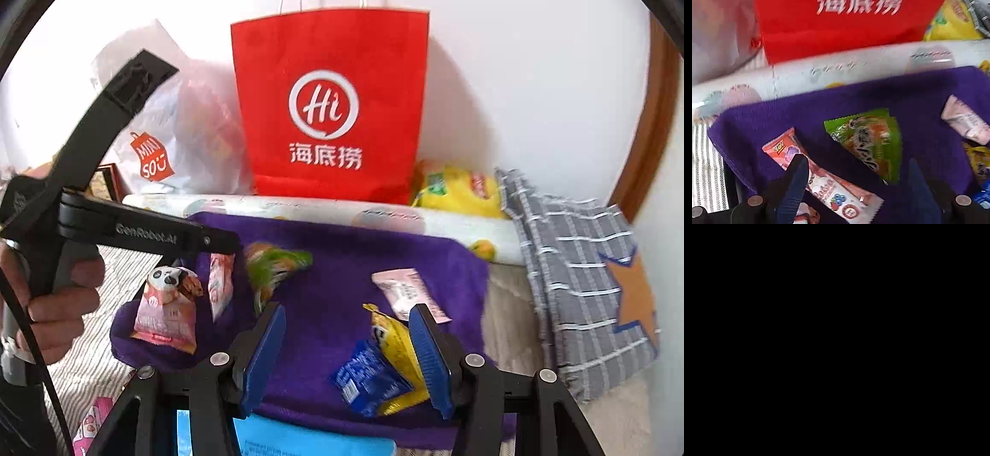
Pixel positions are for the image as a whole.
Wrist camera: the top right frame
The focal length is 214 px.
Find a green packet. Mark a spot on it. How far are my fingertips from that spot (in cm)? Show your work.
Where the fingertips would meet: at (858, 160), depth ≈ 13.1 cm
Green packet: at (870, 141), depth ≈ 17.9 cm
Ahead = object depth - fingertip depth = 17.9 - 13.1 = 4.8 cm
Right of the fingertips ≈ 1.0 cm
Down from the fingertips ≈ -0.4 cm
Straight-line distance = sqrt(ahead^2 + right^2 + down^2) = sqrt(4.8^2 + 1.0^2 + (-0.4)^2) = 4.9 cm
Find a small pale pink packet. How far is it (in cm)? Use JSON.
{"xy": [967, 122], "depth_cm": 23.9}
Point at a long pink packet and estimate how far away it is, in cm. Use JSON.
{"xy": [828, 184], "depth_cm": 16.5}
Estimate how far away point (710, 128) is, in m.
0.164
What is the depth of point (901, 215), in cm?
18.7
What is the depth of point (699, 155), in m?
0.183
